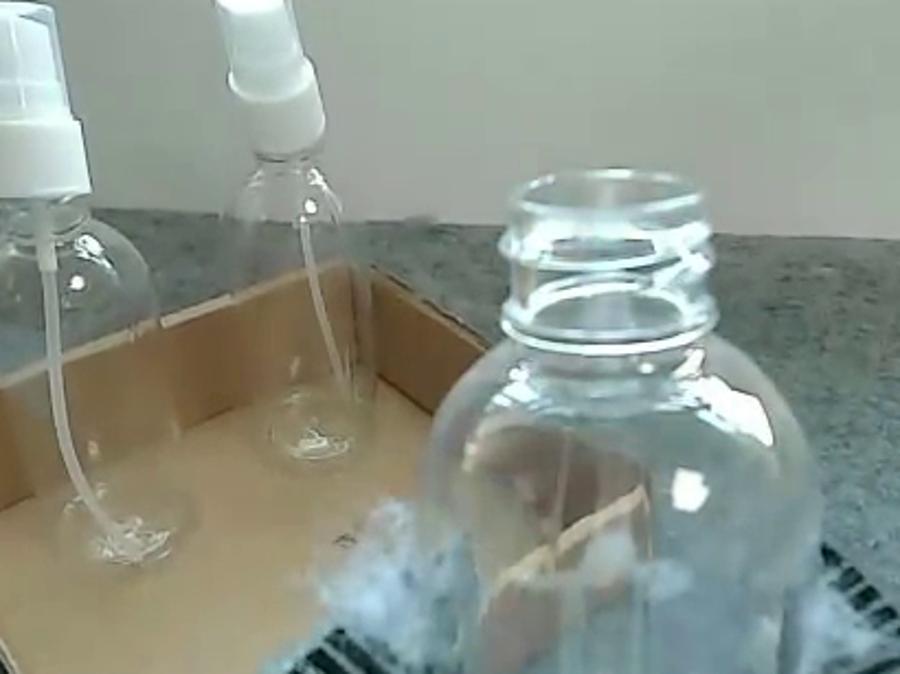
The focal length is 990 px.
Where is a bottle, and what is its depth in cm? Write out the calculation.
Position in the image: (297, 284)
Edges: (225, 227), (338, 208)
Apparent size = sqrt((338 - 225)^2 + (227 - 208)^2) = 115 px
Physical size ≈ 3.2 cm
Distance = focal length * physical size / apparent size = 990 * 3.2 / 115 = 27.5 cm
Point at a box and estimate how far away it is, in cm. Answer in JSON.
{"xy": [121, 657], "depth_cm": 25.8}
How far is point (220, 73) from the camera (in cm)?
42.6
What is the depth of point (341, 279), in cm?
28.9
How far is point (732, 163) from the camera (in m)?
0.45
